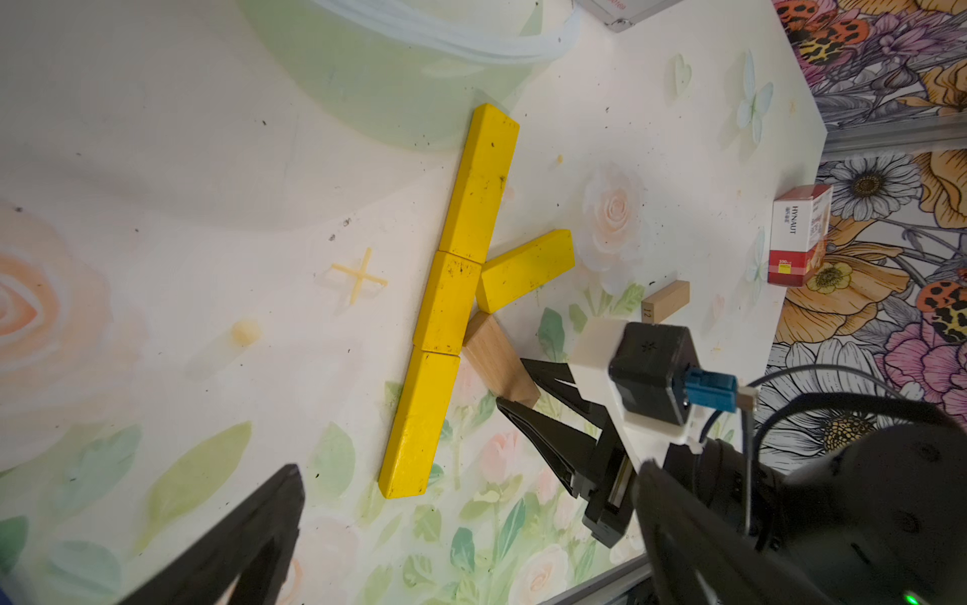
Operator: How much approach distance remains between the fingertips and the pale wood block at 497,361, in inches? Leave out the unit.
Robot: 5.5
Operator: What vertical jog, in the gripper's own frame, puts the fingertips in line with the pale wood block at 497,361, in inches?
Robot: 2.6 down
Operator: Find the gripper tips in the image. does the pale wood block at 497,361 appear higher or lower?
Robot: higher
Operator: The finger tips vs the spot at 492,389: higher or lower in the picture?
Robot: lower
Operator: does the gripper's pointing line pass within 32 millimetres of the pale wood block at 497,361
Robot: nope
